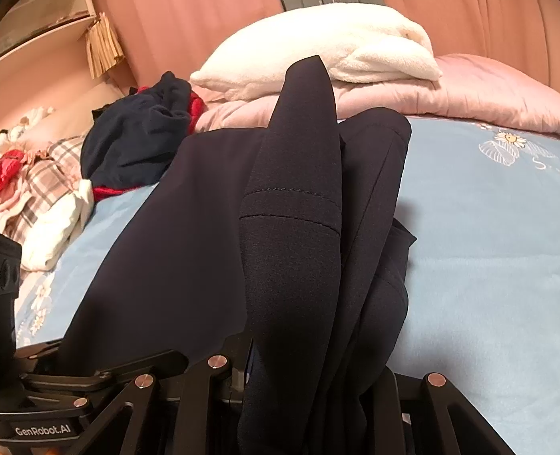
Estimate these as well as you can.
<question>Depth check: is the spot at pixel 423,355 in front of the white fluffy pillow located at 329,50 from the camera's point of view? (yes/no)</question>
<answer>Yes.</answer>
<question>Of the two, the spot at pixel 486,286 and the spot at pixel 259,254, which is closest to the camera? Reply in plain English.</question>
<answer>Between the spot at pixel 486,286 and the spot at pixel 259,254, the one that comes first in depth is the spot at pixel 259,254.</answer>
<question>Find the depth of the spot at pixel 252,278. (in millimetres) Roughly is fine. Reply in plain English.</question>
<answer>The spot at pixel 252,278 has a depth from the camera of 66 mm.</answer>
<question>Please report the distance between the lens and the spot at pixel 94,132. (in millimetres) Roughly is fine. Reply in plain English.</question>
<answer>The distance from the camera to the spot at pixel 94,132 is 444 mm.</answer>
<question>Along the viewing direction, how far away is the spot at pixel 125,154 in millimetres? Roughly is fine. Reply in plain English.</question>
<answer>The camera sees the spot at pixel 125,154 at a depth of 441 mm.</answer>
